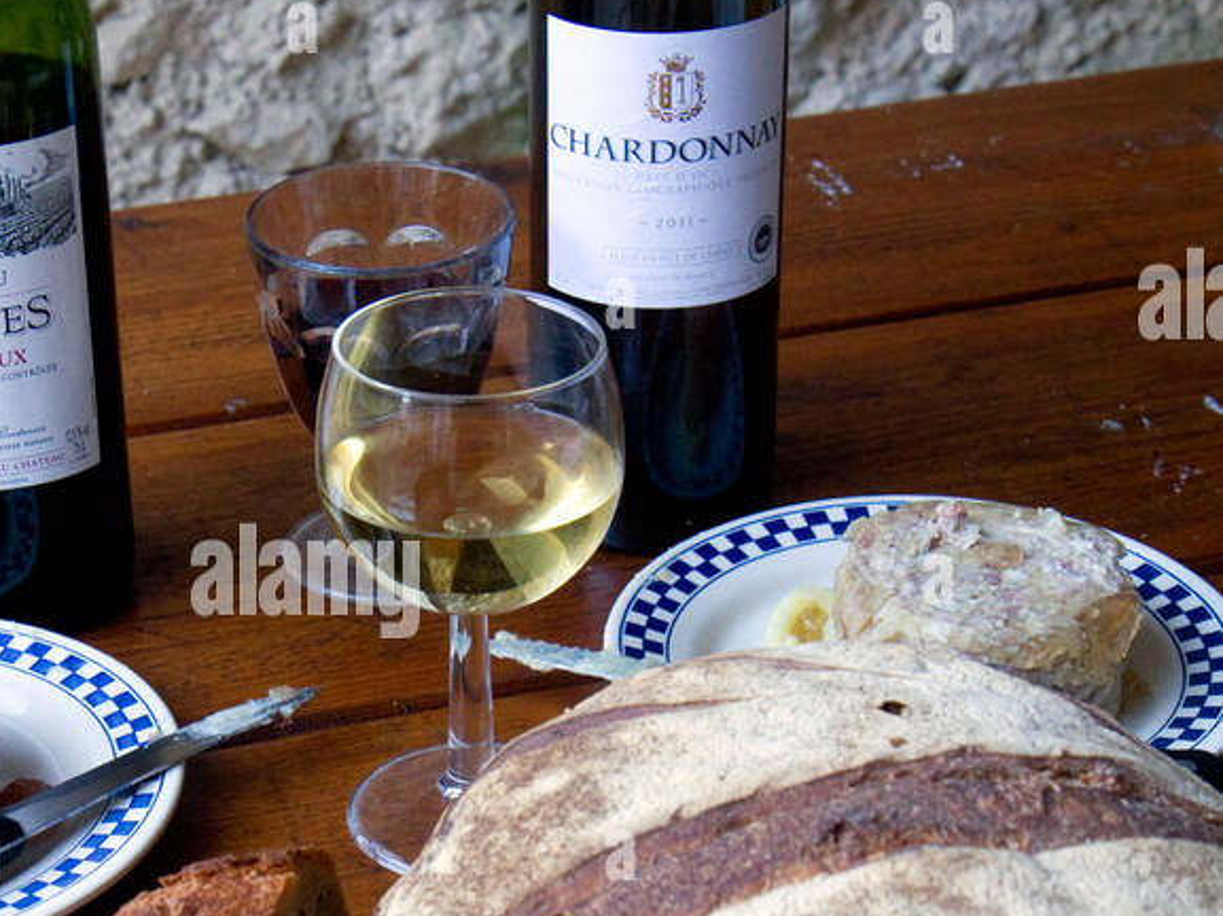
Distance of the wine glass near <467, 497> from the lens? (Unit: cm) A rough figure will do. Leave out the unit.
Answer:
99
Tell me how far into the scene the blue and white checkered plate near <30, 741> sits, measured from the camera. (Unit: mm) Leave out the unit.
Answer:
1077
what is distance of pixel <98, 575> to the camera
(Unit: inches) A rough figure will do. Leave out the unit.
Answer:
45
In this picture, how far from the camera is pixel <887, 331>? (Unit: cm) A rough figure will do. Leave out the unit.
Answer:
128
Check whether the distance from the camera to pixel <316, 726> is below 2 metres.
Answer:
yep
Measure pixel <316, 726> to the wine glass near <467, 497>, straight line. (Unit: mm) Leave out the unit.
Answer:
127
